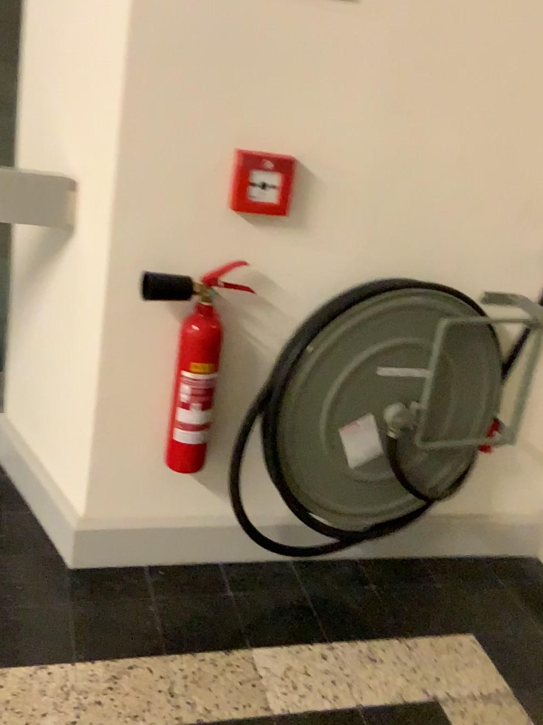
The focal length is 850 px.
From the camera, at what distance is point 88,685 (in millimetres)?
1840

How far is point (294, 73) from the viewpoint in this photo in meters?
1.89

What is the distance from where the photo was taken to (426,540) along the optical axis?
2.52 m

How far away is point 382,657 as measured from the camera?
2073 millimetres

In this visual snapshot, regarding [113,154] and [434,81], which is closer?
[113,154]

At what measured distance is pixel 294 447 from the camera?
206 cm

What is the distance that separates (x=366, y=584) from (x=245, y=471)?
0.45 meters

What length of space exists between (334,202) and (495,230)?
17.6 inches

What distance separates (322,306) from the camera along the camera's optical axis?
6.71ft

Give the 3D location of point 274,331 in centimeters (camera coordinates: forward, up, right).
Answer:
(211, 8, 1)

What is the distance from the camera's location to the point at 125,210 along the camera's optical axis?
6.27 ft

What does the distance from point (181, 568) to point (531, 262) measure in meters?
1.23

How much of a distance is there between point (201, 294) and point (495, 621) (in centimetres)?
117

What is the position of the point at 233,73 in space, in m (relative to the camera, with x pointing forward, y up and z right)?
(1.85, 0.63, -0.08)

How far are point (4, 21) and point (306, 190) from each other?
0.92m

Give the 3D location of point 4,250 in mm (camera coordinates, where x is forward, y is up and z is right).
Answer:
(2454, 320, -763)

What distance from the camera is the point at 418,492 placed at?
231 cm

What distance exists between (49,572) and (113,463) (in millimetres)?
318

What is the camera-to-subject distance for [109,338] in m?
2.02
